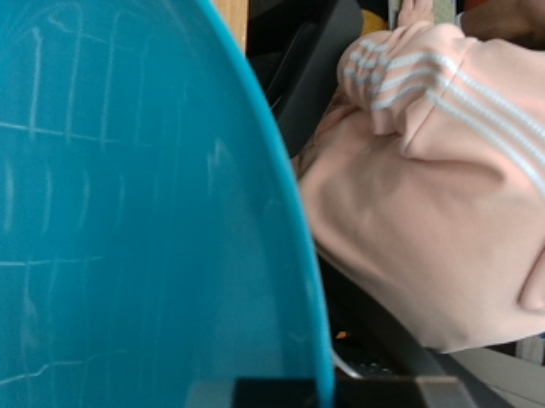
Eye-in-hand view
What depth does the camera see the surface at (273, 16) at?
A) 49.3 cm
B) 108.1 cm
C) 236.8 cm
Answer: B
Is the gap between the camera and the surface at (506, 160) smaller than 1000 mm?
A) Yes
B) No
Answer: A
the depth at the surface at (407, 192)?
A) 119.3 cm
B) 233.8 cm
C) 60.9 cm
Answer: C
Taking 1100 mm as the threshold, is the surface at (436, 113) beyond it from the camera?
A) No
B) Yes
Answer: A
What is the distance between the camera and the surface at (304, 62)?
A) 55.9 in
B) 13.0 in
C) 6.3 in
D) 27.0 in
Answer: D
